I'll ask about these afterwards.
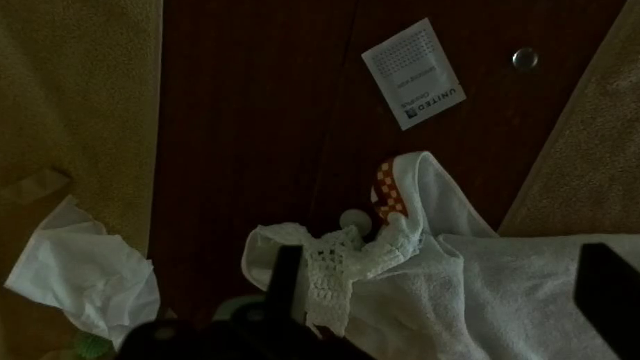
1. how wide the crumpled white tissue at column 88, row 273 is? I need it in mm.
151 mm.
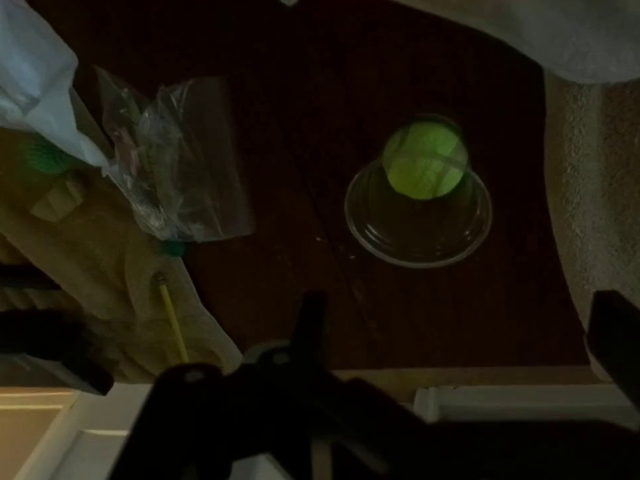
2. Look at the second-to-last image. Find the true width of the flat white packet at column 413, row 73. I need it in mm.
64 mm.
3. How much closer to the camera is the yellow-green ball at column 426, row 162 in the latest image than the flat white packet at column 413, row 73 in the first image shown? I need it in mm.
114 mm.
